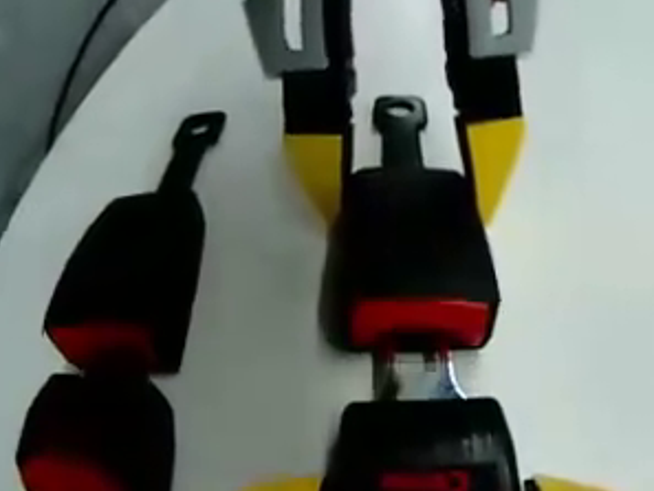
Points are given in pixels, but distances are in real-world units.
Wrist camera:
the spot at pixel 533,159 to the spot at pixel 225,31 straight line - 270 mm.
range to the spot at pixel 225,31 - 354 mm.
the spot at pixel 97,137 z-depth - 273 mm.
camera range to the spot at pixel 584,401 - 138 mm.
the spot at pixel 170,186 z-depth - 221 mm.
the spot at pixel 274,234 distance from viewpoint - 202 mm.
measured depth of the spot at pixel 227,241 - 202 mm.
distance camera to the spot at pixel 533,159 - 219 mm.
